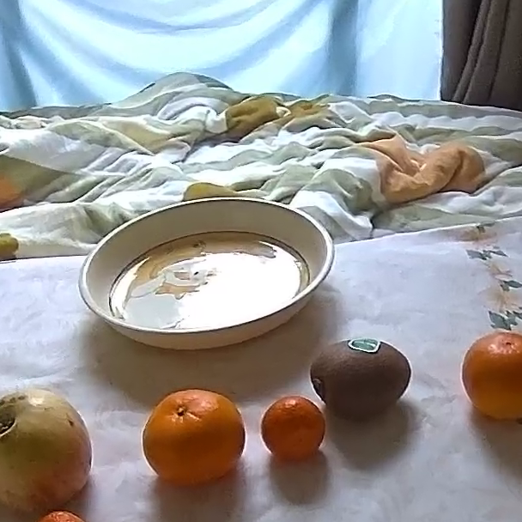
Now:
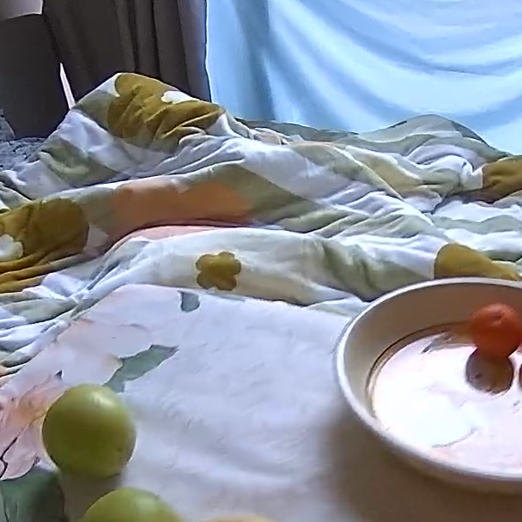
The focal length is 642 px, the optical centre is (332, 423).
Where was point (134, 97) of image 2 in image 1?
out of view
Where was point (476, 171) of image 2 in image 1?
[219, 116]
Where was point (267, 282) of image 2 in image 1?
[41, 250]
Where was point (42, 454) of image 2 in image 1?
out of view
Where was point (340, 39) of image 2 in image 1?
[87, 19]
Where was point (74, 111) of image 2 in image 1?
out of view
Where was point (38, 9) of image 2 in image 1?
out of view
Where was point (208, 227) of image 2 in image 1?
out of view
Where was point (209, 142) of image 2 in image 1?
out of view
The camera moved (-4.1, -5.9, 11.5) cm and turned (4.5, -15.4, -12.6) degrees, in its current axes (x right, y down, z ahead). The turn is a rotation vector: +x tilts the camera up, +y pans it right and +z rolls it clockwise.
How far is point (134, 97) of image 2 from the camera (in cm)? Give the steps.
Same point in image 1: out of view, so can't triangulate
Estimated depth ≈ 109.5 cm
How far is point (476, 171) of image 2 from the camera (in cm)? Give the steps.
Same point in image 1: (219, 116)
Lens distortion: too large to triangulate
Estimated depth ≈ 111.9 cm
